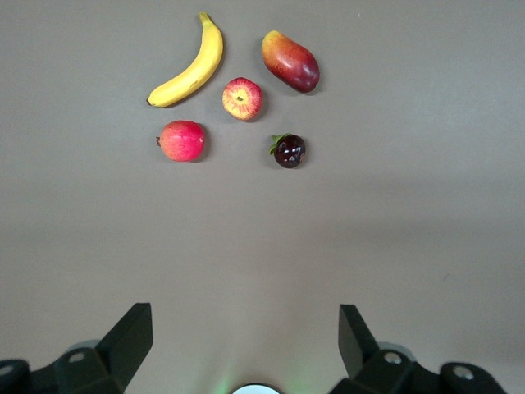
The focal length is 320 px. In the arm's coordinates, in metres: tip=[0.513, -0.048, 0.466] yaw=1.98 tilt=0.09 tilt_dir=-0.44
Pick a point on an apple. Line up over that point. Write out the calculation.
Apple: pixel (241, 93)
Where the gripper would land: (277, 196)
Offset right in the image ≈ -0.056 m
Offset up in the image ≈ 0.186 m
Image right, in the arm's axes = (cos(yaw), sin(yaw)) = (cos(1.98), sin(1.98)) = (-0.398, 0.917)
Image up, in the arm's axes = (-sin(yaw), cos(yaw)) = (-0.917, -0.398)
Move = offset right × image right + offset up × image up = -0.056 × (-0.398, 0.917) + 0.186 × (-0.917, -0.398) = (-0.148, -0.125) m
Target = tip + move = (0.513, -0.048) + (-0.148, -0.125) = (0.365, -0.173) m
Length of the move = √((-0.148)² + (-0.125)²) = 0.194 m
Lined up already (within 0.02 m)? 0.194 ≥ 0.02, so no
